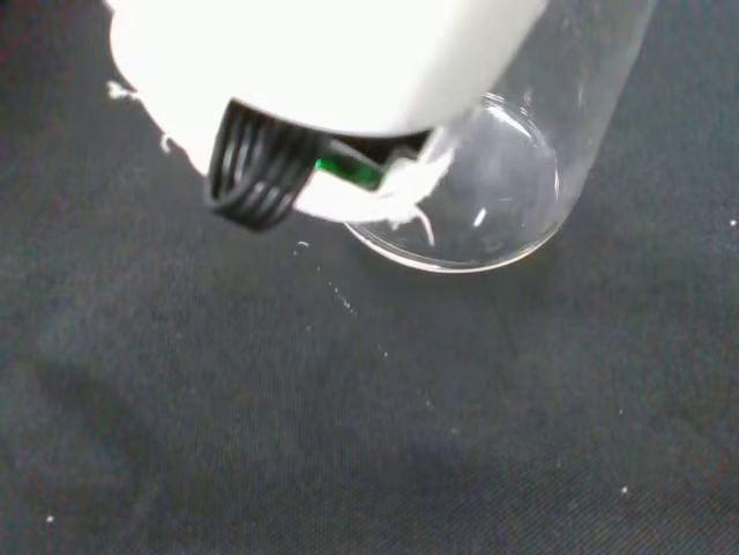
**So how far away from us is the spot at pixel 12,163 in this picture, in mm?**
It's 186mm away.

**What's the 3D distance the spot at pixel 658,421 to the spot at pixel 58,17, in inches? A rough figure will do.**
Approximately 9in.

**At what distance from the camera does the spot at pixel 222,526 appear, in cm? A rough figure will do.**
I'd say 13cm.

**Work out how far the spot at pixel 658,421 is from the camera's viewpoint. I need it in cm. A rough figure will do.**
Looks like 14cm.

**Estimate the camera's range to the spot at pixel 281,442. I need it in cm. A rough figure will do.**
Maybe 14cm.

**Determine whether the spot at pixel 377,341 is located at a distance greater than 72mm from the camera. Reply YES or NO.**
YES

